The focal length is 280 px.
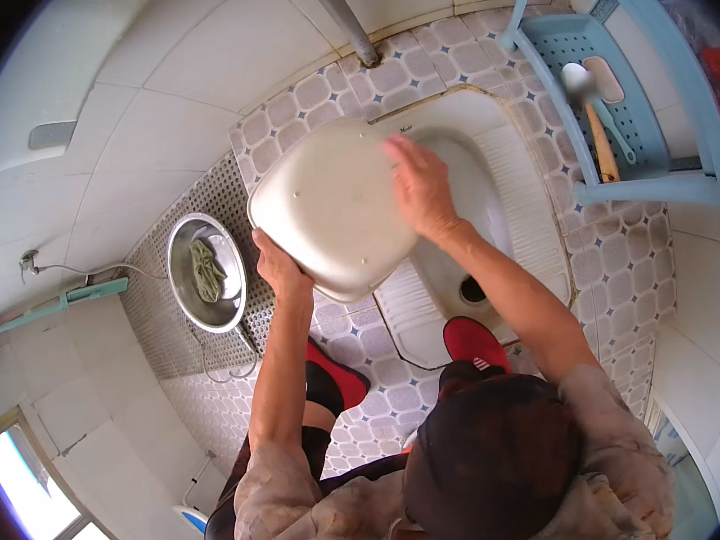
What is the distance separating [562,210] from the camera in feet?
1.277

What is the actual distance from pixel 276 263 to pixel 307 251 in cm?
5.4

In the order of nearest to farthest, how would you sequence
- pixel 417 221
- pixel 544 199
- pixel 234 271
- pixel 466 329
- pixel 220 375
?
pixel 417 221, pixel 544 199, pixel 466 329, pixel 234 271, pixel 220 375

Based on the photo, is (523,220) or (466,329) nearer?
(523,220)

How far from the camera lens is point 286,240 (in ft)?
1.271

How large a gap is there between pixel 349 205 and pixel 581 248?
1.400 feet

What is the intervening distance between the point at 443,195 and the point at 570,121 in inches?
10.27

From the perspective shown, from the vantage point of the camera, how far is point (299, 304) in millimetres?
386

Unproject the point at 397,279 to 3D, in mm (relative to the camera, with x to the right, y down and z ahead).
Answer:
(70, 18, 514)

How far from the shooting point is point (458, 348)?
18.59 inches

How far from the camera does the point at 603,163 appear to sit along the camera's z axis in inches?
11.02

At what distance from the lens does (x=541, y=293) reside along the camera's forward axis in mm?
294

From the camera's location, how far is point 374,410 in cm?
58.5

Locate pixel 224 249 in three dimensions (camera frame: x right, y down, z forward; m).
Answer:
(-0.380, -0.059, 0.710)

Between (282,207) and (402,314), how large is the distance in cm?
29.9

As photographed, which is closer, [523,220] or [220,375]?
[523,220]

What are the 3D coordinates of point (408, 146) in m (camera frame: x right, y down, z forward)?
(0.066, -0.173, 0.357)

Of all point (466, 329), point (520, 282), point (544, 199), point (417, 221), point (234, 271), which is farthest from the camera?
point (234, 271)

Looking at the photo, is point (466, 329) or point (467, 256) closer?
point (467, 256)

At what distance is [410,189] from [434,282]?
26.4cm

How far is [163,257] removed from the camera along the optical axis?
0.816 m

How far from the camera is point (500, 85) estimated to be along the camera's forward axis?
36.9cm

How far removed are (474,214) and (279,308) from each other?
0.436 meters
